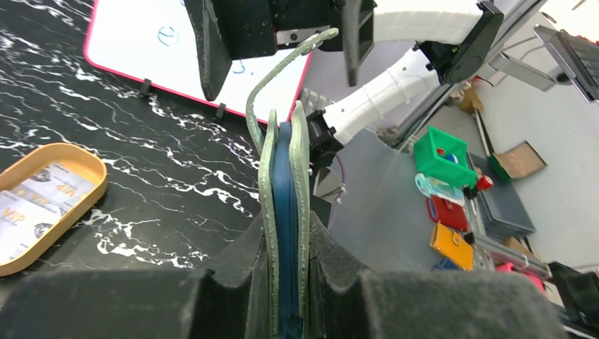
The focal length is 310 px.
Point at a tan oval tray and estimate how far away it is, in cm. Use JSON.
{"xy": [82, 162], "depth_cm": 47.0}
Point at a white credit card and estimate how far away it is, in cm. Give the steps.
Position in the image: (58, 185)
Opposite edges: (37, 173), (82, 198)
Size in pixels = sqrt((82 - 37)^2 + (198 - 173)^2) = 51 px
Actual size ≈ 7.4 cm
Depth = focal length * actual size / size in pixels = 310 * 7.4 / 51 = 45.0 cm
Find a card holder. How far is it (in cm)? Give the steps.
Position in the image: (448, 243)
Opposite edges: (433, 232), (472, 259)
Size in pixels = sqrt((472 - 433)^2 + (259 - 232)^2) = 47 px
Actual size ≈ 11.3 cm
Depth = focal length * actual size / size in pixels = 310 * 11.3 / 47 = 74.5 cm
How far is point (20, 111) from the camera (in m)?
0.495
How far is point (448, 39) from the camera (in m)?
0.423
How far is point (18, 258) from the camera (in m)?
0.351
